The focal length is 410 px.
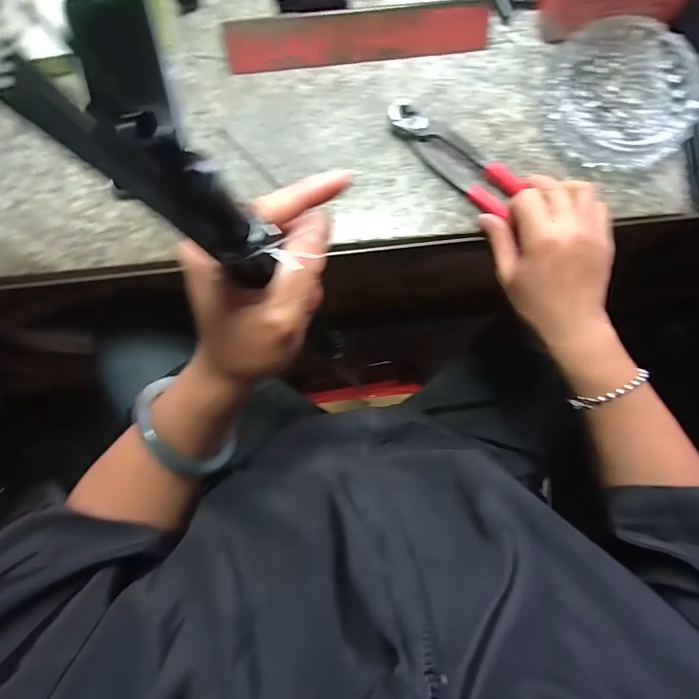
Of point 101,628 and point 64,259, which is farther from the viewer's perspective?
point 64,259

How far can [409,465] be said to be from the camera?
0.362 meters

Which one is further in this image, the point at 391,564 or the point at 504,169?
the point at 504,169

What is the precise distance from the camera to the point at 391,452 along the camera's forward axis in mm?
386

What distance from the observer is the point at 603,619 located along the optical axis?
0.217 meters

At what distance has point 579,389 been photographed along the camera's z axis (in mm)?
312

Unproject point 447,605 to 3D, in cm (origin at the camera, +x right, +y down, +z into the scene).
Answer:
(5.3, 13.7, 22.0)

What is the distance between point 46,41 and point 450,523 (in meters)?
0.523

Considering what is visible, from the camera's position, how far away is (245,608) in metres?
0.208

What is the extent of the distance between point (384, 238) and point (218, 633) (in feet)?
0.962

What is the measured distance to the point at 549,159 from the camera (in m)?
0.352

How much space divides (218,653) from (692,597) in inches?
11.57

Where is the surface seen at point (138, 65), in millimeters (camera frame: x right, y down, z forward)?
(-175, -236, 343)

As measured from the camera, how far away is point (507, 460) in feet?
1.553

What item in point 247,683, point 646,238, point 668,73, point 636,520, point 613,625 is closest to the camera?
point 247,683

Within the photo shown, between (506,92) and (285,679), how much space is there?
0.448 meters

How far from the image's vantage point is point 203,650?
188 millimetres

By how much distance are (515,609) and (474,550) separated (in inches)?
1.51

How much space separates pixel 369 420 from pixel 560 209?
0.255 meters

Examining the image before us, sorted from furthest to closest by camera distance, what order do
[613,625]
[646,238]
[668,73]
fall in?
1. [646,238]
2. [668,73]
3. [613,625]

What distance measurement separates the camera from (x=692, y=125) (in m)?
0.330

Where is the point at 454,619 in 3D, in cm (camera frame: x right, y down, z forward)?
(5.5, 14.0, 21.3)
